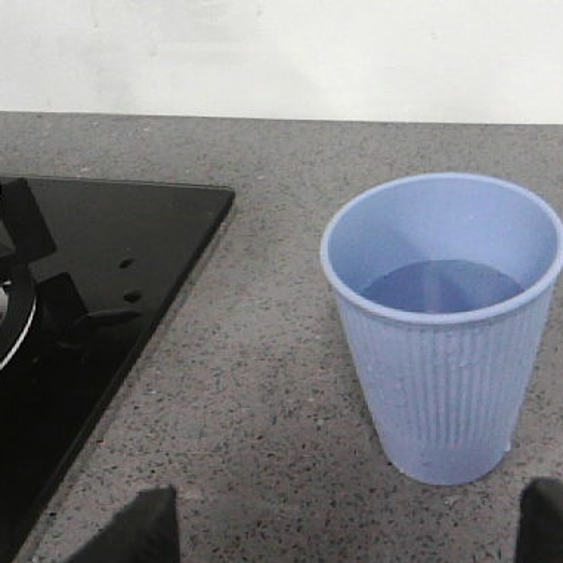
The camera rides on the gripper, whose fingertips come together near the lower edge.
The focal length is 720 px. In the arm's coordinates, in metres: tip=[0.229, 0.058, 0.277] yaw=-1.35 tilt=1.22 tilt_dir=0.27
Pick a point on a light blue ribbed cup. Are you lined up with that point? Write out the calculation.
Light blue ribbed cup: at (442, 376)
Going straight down, the gripper lands: below the picture
Error right in the picture: about 0.021 m
Error up in the picture: about 0.101 m
Picture right, in the arm's axes = (cos(yaw), sin(yaw)) = (cos(-1.35), sin(-1.35)) = (0.219, -0.976)
Picture up, in the arm's axes = (-sin(yaw), cos(yaw)) = (0.976, 0.219)
Move = error right * picture right + error up * picture up = 0.021 * (0.219, -0.976) + 0.101 * (0.976, 0.219) = (0.103, 0.002) m
Goal = tip + move = (0.229, 0.058) + (0.103, 0.002) = (0.332, 0.060) m
Distance to move = sqrt(0.103^2 + 0.002^2) = 0.103 m
Lined up (within 0.02 m)? 0.103 >= 0.02, so no
